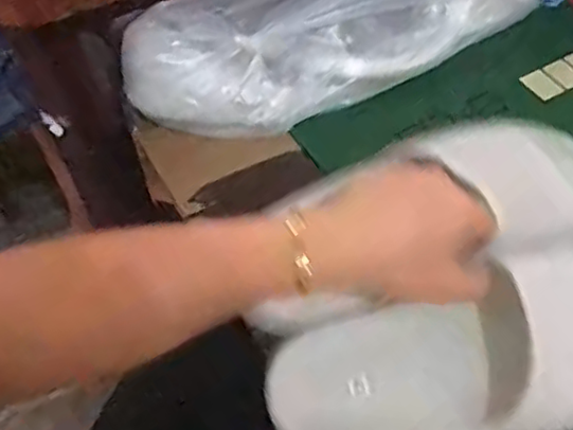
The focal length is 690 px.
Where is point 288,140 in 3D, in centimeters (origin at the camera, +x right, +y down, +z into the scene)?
(0.3, -6.8, 63.4)

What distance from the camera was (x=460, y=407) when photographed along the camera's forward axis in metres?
0.415

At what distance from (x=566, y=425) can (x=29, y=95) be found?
2.065 ft

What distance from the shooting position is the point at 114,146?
686 mm

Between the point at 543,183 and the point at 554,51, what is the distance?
33.0 cm

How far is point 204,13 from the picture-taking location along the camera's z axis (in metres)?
0.604

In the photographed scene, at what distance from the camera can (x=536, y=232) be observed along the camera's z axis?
1.414 ft

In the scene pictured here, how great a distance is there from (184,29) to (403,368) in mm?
350

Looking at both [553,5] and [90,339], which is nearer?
[90,339]

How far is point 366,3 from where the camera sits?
0.651 metres

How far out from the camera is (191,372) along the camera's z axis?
587mm

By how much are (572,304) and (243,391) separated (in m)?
0.289

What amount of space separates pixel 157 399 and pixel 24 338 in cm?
22.0

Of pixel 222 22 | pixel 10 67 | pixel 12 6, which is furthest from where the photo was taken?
pixel 10 67

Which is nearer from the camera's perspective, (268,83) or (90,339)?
(90,339)

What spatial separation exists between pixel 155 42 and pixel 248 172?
0.449ft

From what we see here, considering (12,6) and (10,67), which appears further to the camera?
(10,67)

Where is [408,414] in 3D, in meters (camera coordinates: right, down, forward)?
(0.075, 0.122, 0.417)

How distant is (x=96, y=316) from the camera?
15.35 inches

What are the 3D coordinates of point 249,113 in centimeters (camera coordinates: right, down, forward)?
(-3.3, -9.2, 63.5)

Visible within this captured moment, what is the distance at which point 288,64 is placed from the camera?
64.0cm

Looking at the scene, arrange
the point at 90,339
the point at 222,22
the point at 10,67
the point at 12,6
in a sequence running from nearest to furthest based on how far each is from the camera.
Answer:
the point at 90,339 < the point at 12,6 < the point at 222,22 < the point at 10,67

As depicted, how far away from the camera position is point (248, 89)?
2.041 feet
